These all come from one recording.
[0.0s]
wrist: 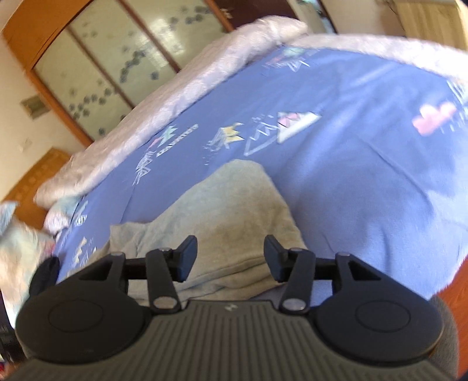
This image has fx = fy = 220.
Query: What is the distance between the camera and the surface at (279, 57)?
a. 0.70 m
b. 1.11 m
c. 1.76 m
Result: a
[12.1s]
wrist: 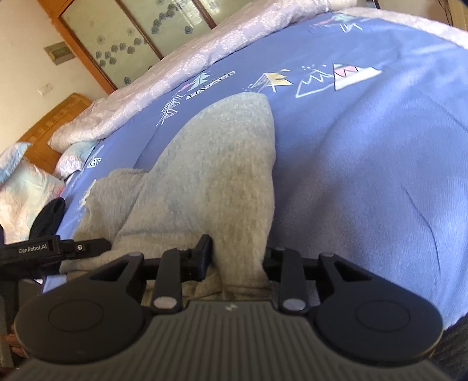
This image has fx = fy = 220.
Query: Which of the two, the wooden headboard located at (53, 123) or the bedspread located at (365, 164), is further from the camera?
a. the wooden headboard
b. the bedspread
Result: a
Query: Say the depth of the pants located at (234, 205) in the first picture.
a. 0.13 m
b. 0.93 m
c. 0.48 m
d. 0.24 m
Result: d
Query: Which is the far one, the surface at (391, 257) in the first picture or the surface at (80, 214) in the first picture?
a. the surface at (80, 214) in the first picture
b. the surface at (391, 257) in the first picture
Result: a
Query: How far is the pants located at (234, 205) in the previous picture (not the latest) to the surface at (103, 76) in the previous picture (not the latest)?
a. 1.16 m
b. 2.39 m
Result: b
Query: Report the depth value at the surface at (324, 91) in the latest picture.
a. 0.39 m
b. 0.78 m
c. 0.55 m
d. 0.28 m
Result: d
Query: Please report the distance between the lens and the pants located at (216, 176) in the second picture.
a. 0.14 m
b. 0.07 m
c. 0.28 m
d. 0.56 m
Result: a
